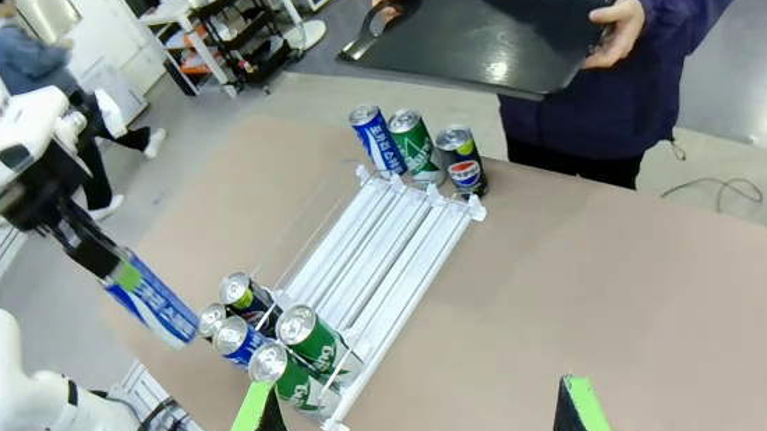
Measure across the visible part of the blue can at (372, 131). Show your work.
True size ~ 12.0 cm
Opposite edges: (360, 107), (392, 172)
Size in the image = sqrt((392 - 360)**2 + (172 - 107)**2) = 72 px
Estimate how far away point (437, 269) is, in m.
0.705
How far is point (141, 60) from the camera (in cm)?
349.7
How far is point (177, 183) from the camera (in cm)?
265.0
